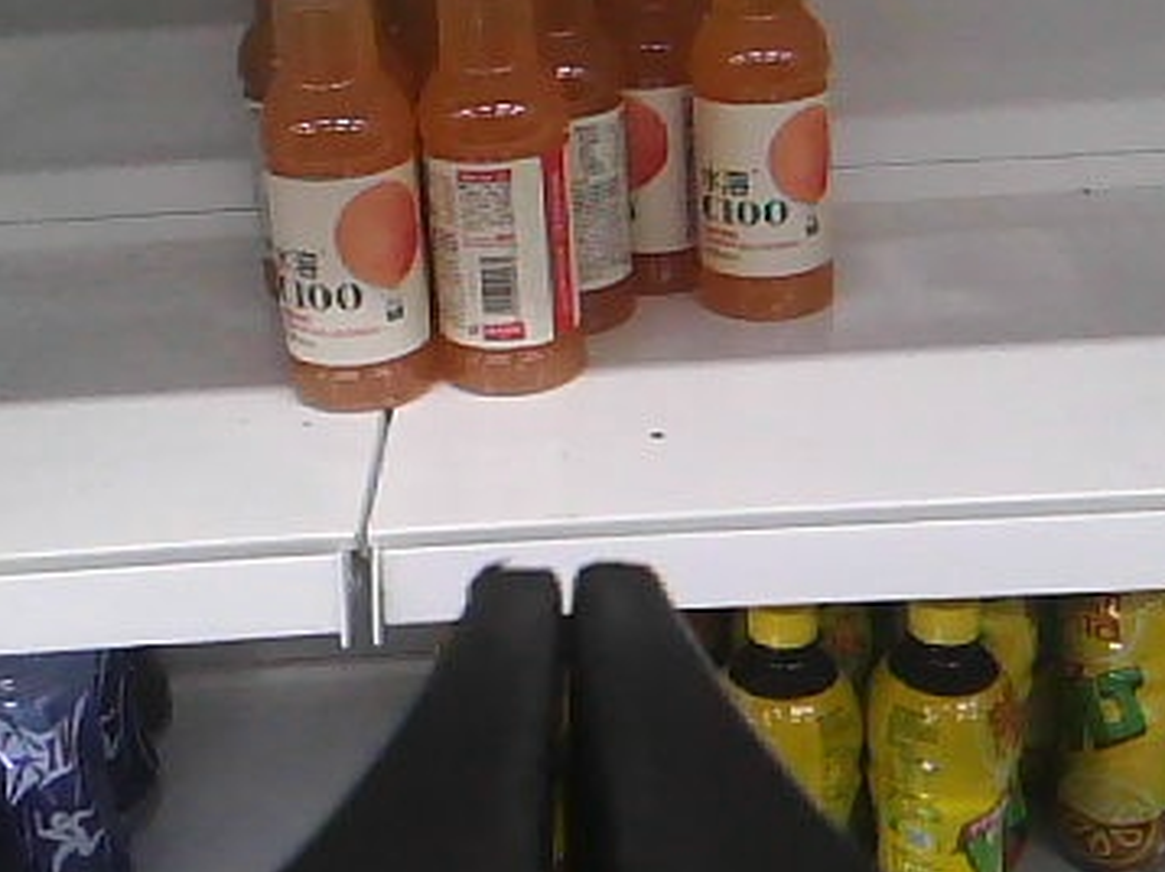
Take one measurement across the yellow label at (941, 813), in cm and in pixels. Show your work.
Actual size ≈ 5.4 cm
Edges: (878, 812), (1005, 814)
Size in the image = √((1005 − 878)² + (814 − 812)²) = 127 px
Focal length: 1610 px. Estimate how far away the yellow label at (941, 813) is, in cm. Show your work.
Distance from the camera = focal length × actual size ÷ size in the image = 1610 × 5.4 ÷ 127 = 68.5 cm
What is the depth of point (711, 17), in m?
0.72
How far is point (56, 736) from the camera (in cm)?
78.6
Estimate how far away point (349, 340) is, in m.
0.67
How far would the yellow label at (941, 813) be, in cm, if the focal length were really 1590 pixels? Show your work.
Distance from the camera = focal length × actual size ÷ size in the image = 1590 × 5.4 ÷ 127 = 67.6 cm
